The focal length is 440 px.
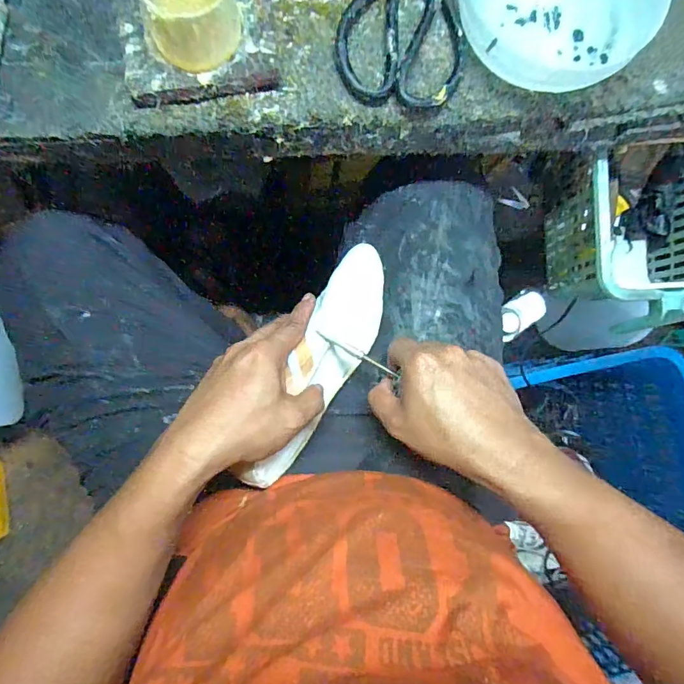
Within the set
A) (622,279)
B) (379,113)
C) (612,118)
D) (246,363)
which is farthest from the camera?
(622,279)

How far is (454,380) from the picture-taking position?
326mm

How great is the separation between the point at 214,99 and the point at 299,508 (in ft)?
1.051

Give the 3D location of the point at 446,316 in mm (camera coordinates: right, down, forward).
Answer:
(98, -23, 420)

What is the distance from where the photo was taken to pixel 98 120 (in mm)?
342

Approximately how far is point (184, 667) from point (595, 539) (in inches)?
10.17

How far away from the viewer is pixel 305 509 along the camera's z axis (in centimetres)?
31.7

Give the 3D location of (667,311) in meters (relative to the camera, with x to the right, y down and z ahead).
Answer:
(0.321, -0.028, 0.451)

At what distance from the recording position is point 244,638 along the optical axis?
23.5cm

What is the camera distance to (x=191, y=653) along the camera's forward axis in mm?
236

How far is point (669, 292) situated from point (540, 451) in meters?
0.268

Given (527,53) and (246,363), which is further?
(527,53)

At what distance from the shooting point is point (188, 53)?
0.312m

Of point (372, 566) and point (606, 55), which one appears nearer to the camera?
point (372, 566)

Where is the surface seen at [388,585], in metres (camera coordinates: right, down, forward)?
(0.027, 0.144, 0.255)

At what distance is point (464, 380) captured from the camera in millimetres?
327

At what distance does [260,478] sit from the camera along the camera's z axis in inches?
13.67

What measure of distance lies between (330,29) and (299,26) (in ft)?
0.080

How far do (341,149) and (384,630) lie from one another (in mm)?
362

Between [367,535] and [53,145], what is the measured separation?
384 mm

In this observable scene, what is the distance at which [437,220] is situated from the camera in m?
0.439

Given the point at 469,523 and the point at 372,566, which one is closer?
the point at 372,566

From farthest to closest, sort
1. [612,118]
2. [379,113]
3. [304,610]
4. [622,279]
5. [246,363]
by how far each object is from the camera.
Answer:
[622,279] → [612,118] → [379,113] → [246,363] → [304,610]
